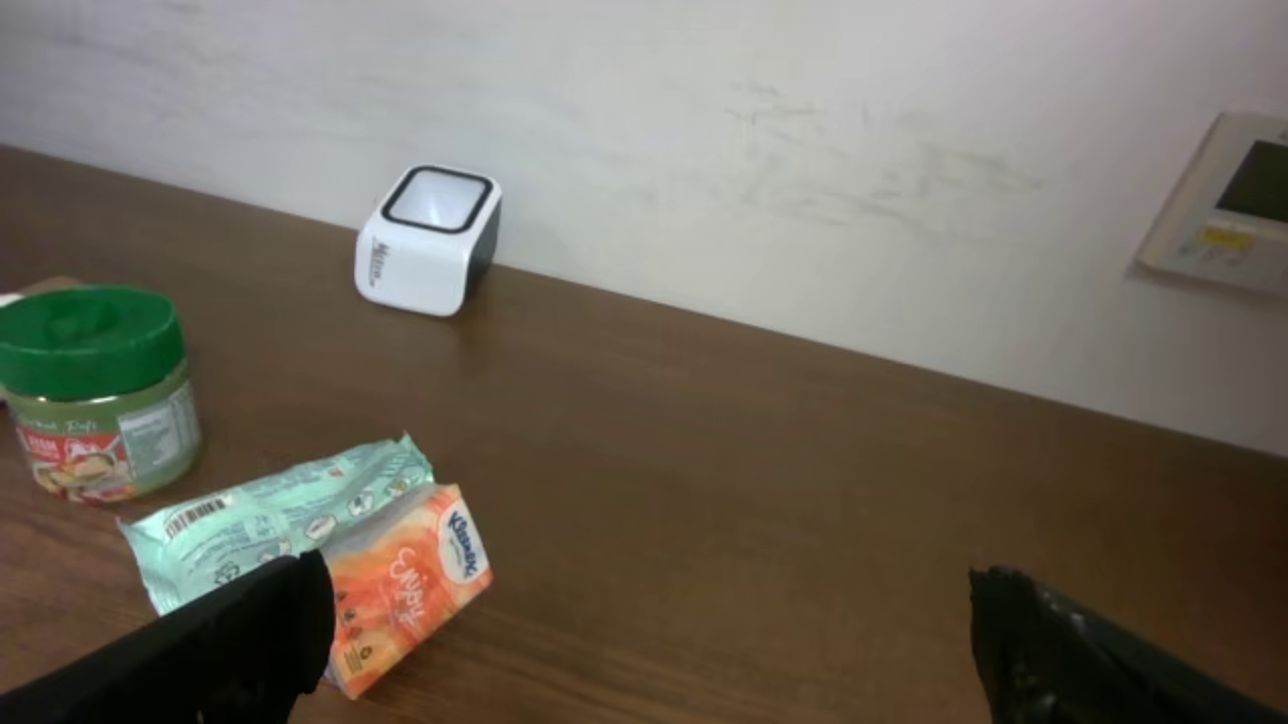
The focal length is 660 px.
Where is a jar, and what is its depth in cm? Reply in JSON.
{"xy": [95, 385], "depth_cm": 27.6}
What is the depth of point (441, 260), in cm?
50.8
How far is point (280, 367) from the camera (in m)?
0.429
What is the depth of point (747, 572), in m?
0.346
